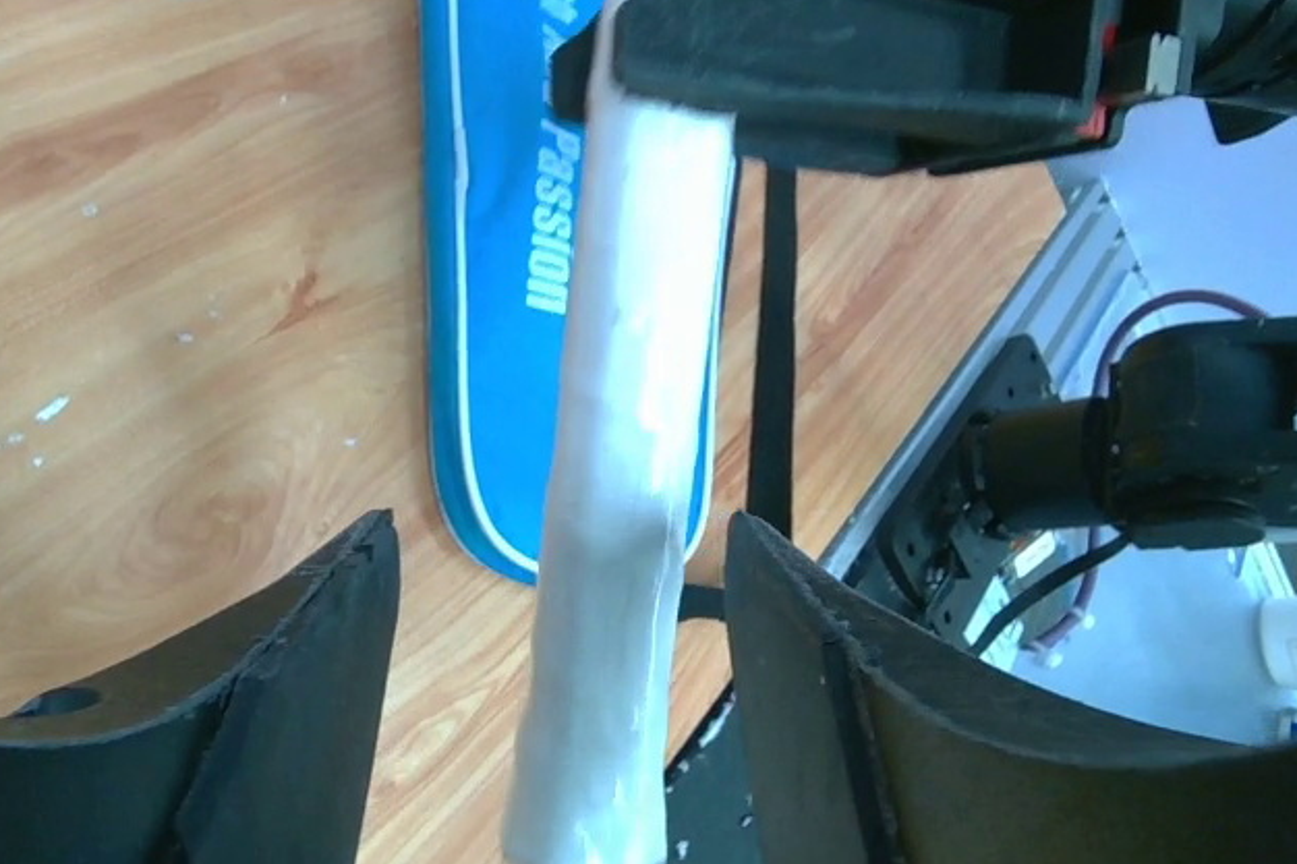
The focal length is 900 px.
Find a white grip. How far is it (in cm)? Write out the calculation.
Location: (659, 158)
Endpoints: (557, 412), (700, 426)
Span in the image = √((700 - 557)² + (426 - 412)²) = 144 px
Physical span ≈ 2.4 cm
Depth = focal length × physical span / span in the image = 900 × 2.4 / 144 = 15.0 cm
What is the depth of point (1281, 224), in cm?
59.4
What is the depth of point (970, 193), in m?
0.53
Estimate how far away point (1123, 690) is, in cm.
53.3
